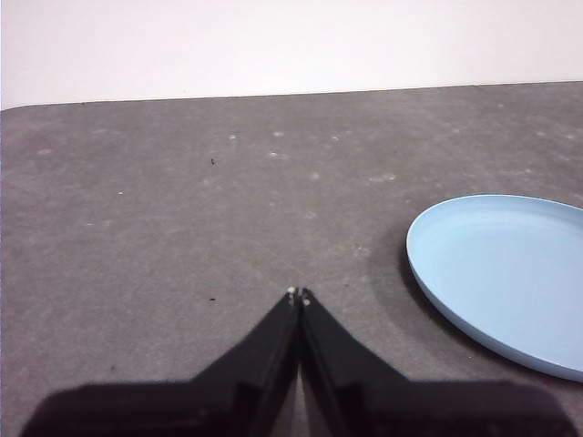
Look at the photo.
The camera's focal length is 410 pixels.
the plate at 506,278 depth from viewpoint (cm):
32.5
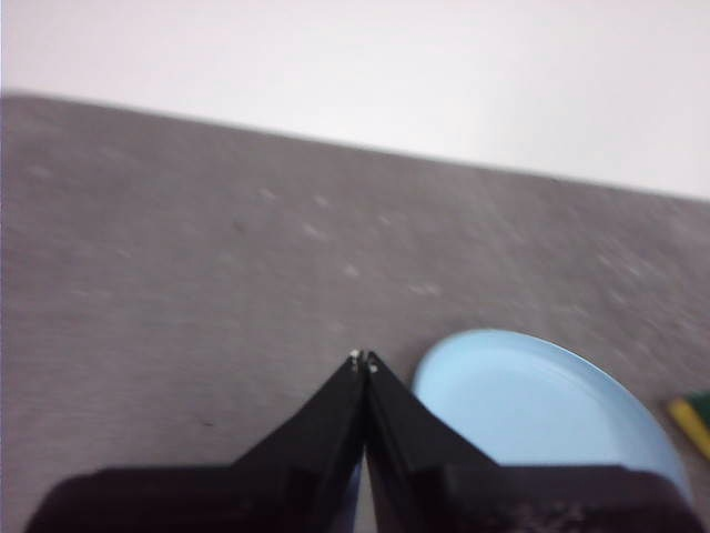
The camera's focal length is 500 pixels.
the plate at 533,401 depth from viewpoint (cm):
41.9
